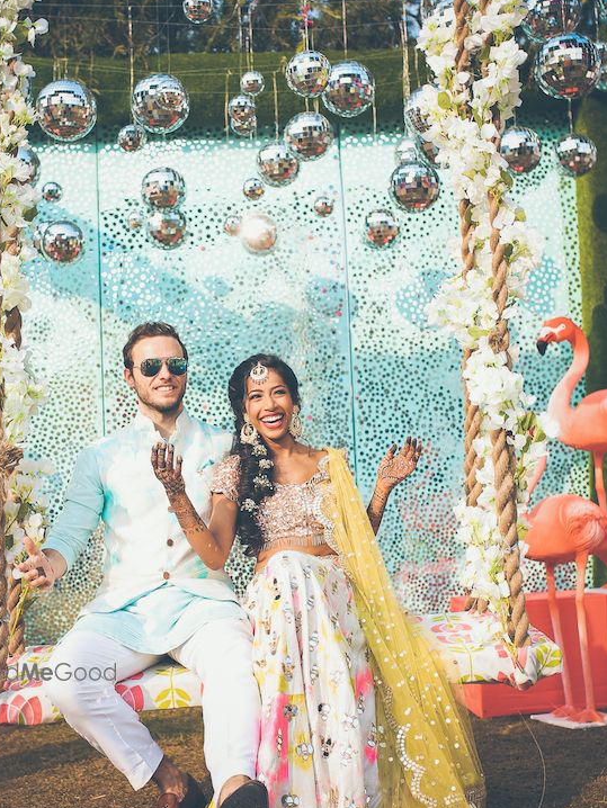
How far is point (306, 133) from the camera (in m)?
5.141
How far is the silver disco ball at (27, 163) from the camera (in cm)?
417.4
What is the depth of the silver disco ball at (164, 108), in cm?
477.0
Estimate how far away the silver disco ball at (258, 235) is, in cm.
610.5
